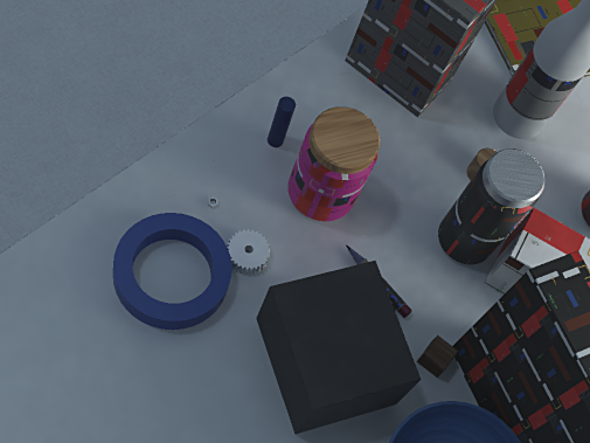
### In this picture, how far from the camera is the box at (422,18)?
The estimated depth of the box at (422,18) from the camera is 1.001 metres.

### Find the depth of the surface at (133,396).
The surface at (133,396) has a depth from the camera of 0.925 metres.

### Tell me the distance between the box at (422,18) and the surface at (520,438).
The box at (422,18) and the surface at (520,438) are 0.412 metres apart.

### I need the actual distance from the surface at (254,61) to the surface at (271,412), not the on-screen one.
The direct distance between the surface at (254,61) and the surface at (271,412) works out to 1.319 metres.

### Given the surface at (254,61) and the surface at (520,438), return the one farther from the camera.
Of the surface at (254,61) and the surface at (520,438), the one sitting further away is the surface at (254,61).

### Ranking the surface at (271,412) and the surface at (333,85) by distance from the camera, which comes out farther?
Between the surface at (271,412) and the surface at (333,85), the one lying at greater depth is the surface at (333,85).

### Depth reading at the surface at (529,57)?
The depth at the surface at (529,57) is 1.043 metres.

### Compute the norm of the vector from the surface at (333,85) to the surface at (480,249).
The estimated distance from the surface at (480,249) to the surface at (333,85) is 0.248 metres.

